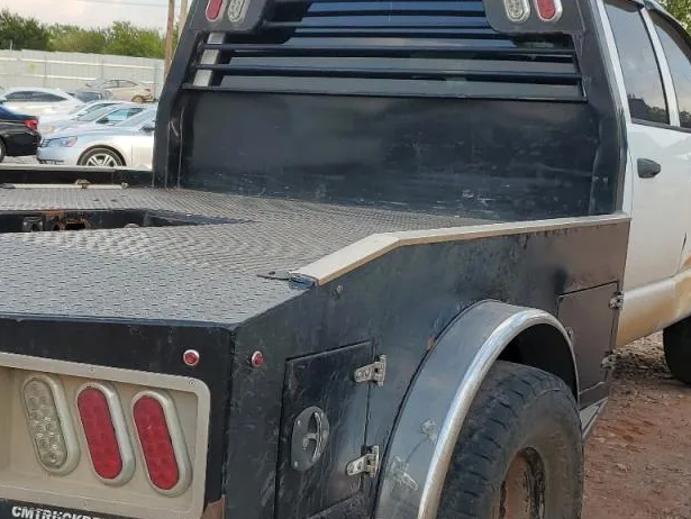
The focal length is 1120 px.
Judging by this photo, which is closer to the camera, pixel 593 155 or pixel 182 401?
pixel 182 401

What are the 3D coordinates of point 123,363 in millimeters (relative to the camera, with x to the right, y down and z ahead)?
(-391, 182, 1933)

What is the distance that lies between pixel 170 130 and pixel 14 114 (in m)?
16.6

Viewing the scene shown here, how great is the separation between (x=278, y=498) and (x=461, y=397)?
0.57 meters

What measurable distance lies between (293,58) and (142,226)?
1487mm

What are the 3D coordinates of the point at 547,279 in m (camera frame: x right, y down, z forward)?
(0.58, 0.06, 3.27)

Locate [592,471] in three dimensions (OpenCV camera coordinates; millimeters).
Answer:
(1078, 930, 4962)

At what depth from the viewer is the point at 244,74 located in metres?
4.77

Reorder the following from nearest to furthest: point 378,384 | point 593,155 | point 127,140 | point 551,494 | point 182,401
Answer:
point 182,401
point 378,384
point 551,494
point 593,155
point 127,140

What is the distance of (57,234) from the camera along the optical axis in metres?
2.68

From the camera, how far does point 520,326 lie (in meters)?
2.77

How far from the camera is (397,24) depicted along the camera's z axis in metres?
4.48

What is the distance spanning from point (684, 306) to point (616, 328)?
130cm

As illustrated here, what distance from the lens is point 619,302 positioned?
158 inches

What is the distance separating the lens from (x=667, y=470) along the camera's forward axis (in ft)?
16.7

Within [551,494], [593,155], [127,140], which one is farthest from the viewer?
[127,140]

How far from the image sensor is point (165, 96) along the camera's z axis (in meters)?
4.86

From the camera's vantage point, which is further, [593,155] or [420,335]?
[593,155]

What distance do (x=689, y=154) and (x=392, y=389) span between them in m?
2.85

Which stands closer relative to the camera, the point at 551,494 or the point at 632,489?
the point at 551,494

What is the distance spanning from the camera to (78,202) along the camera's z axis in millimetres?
3630

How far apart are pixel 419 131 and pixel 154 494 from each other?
2.65 metres

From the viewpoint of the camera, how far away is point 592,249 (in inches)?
143
